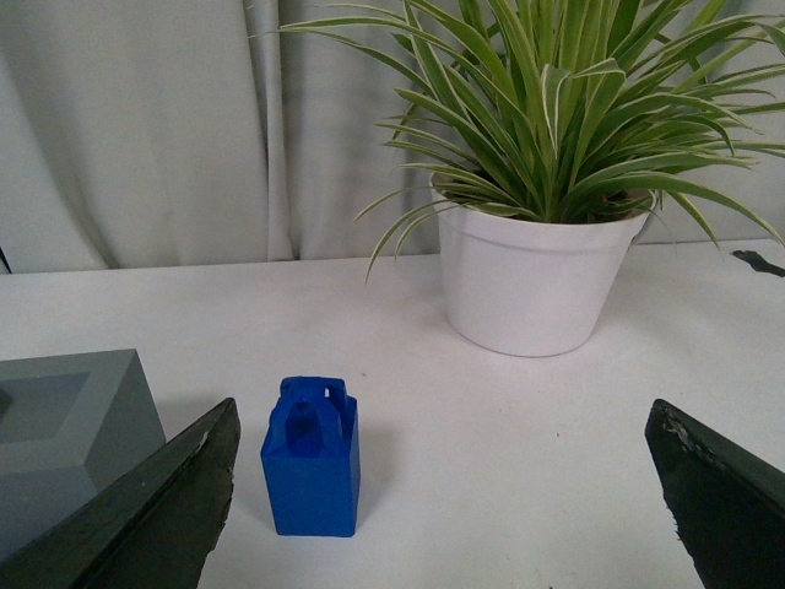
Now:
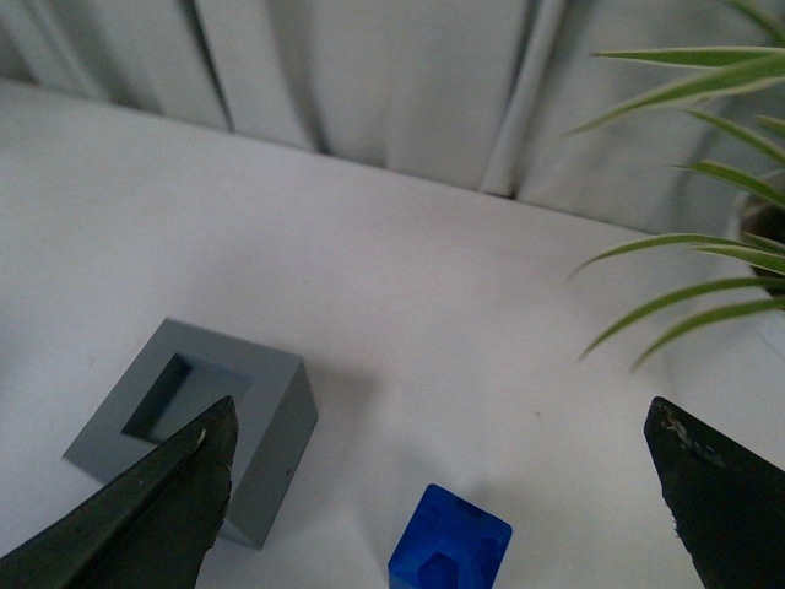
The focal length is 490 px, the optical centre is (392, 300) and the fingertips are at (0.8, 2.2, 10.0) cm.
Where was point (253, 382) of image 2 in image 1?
[88, 377]
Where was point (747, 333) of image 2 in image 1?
[464, 240]
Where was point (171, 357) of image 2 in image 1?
out of view
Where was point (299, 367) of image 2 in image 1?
[135, 359]
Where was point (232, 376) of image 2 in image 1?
[64, 382]
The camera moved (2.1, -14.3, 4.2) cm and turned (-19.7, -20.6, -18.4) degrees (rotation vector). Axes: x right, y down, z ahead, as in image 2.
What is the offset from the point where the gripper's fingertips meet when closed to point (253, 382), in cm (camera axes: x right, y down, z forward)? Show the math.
In image 1: (88, 377)
Lens distortion: small
With the camera's turn undone = (88, 377) rotated by (19.7, 20.6, 18.4) degrees = (306, 145)
Shift in y = 145 - 382 = -237 px
Pixels from centre = 145 - 300 = -155 px
Depth = (focal length * move down - pixels from centre * move ahead) / shift = (490 * (-14.3) - (-155) * 4.2) / (-237) = (-7007 - (-651)) / (-237) = -6356 / (-237) = 26.8 cm
Right of the camera = (x - centre x) * depth / focal length = (253 - 392) * 26.8 / 490 = -7.6 cm
Down from the camera = (y - centre y) * depth / focal length = (382 - 300) * 26.8 / 490 = 4.5 cm
From the fingertips = (right, down, depth) - fingertips = (-7.6, 4.5, 26.8) - (0.8, 2.2, 10.0) = (-8.4, 2.3, 16.8) cm
Between the fingers? no
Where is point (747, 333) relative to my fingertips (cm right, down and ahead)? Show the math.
In image 1: (464, 240)
Lens distortion: small
With the camera's turn undone = (464, 240) rotated by (19.7, 20.6, 18.4) degrees = (734, 99)
Shift in y = 99 - 333 = -234 px
Pixels from centre = 99 - 300 = -201 px
Depth = (focal length * move down - pixels from centre * move ahead) / shift = (490 * (-14.3) - (-201) * 4.2) / (-234) = (-7007 - (-844.2)) / (-234) = -6162.8 / (-234) = 26.3 cm
Right of the camera: about 19.3 cm
Down from the camera: about 1.8 cm
From the fingertips = (right, down, depth) - fingertips = (19.3, 1.8, 26.3) - (0.8, 2.2, 10.0) = (18.5, -0.4, 16.3) cm
Between the fingers? no
